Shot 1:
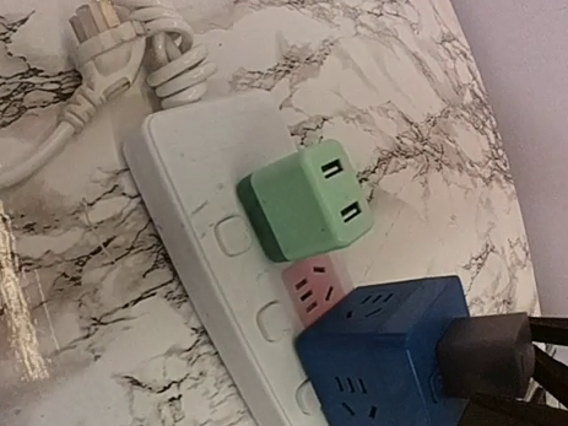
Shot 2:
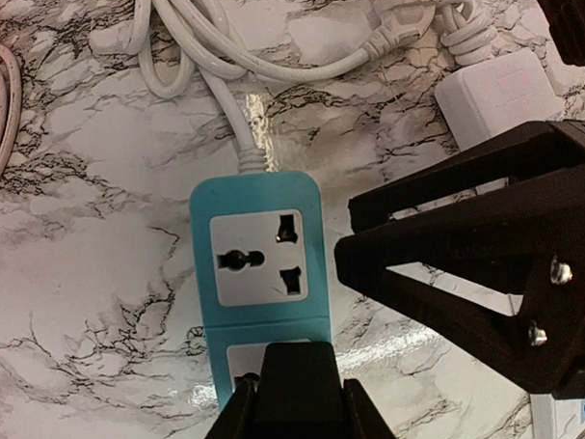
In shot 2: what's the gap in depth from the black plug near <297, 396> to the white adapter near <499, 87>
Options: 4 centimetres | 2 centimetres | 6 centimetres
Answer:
6 centimetres
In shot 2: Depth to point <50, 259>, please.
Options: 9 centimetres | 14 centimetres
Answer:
14 centimetres
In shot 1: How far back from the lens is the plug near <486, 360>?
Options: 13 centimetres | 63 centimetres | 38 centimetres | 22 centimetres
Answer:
13 centimetres
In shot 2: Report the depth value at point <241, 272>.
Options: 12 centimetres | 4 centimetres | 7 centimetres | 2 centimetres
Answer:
12 centimetres
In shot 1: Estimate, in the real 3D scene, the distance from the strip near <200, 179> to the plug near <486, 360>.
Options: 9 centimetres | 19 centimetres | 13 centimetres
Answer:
13 centimetres
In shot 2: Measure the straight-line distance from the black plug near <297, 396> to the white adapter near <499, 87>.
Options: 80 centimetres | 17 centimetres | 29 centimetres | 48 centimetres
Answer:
17 centimetres
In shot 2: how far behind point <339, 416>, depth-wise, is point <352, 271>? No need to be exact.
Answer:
3 centimetres
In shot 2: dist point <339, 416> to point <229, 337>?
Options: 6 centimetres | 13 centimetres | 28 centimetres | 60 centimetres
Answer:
6 centimetres
